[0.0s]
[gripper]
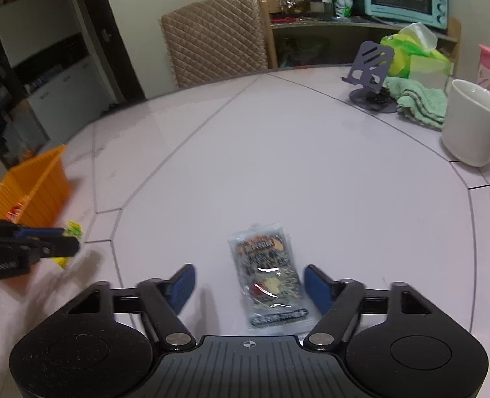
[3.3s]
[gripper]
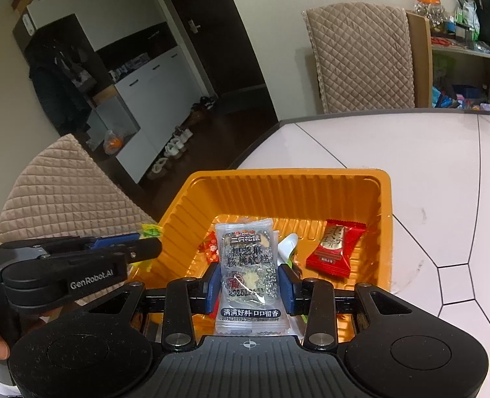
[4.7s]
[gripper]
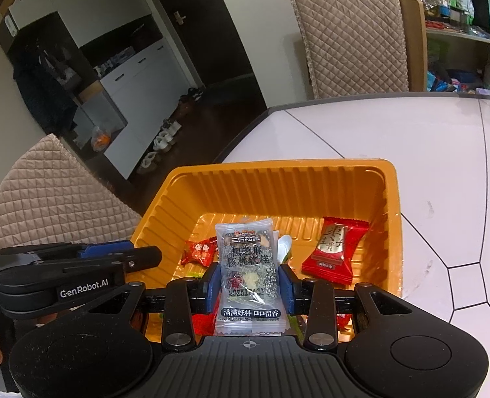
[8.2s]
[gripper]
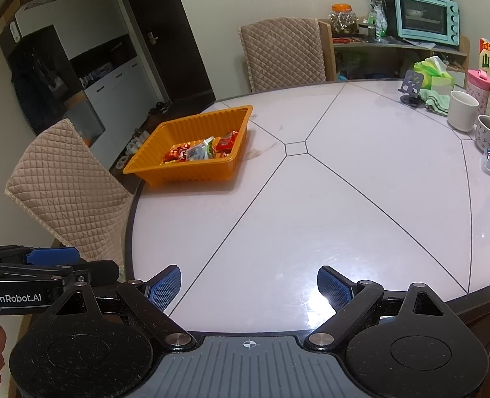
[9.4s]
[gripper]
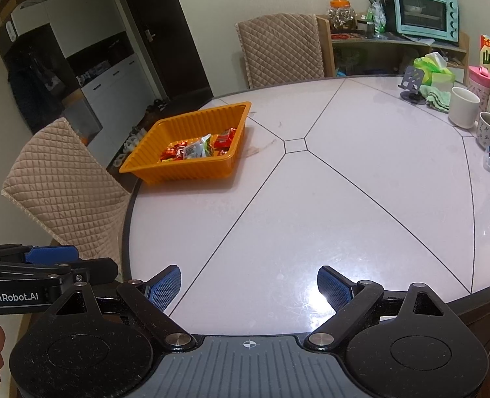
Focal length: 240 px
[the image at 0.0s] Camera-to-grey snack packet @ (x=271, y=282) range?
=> Approximately 14.8 cm.
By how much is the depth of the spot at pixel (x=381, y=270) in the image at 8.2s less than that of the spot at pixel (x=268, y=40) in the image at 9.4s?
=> 83.3 cm.
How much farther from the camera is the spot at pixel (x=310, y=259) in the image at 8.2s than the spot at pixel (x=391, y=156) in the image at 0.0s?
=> 8.8 cm.
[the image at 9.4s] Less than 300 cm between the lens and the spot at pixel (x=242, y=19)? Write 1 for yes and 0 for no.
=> 1
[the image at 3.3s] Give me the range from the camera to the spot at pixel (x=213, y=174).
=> Approximately 34.4 cm.
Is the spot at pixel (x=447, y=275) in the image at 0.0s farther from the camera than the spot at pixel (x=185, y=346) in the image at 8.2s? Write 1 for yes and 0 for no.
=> 1
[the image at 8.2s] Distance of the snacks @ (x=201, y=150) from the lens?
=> Approximately 53.6 cm.
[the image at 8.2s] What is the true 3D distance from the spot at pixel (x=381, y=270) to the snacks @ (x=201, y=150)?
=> Approximately 43.1 cm.
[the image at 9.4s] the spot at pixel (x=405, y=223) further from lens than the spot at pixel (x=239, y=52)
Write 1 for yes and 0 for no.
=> 0
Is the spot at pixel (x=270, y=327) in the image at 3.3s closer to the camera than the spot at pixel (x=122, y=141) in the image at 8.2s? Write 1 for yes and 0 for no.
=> 1
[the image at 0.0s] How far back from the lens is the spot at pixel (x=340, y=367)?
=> Approximately 4.4 cm.
